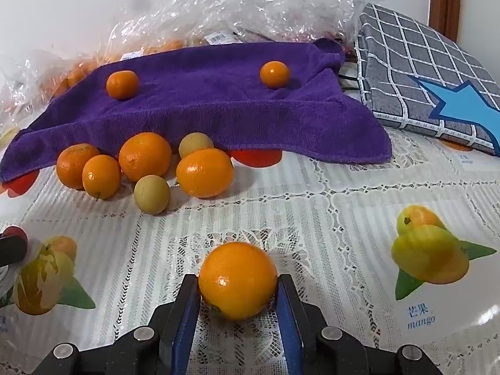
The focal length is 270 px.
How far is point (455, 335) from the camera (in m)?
0.093
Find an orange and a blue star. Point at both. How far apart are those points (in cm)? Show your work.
Orange: at (238, 276), depth ≈ 10.5 cm
Blue star: at (458, 99), depth ≈ 21.8 cm
Difference across the image ≈ 30.4 cm
Depth difference = 21.8 - 10.5 = 11.3 cm
Straight-line distance = √(difference across the image² + depth difference²) = √(30.4² + 11.3²) = 32.4 cm
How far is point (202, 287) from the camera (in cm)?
11.0
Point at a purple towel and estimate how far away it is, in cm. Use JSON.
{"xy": [211, 90], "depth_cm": 28.4}
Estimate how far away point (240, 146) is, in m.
0.208
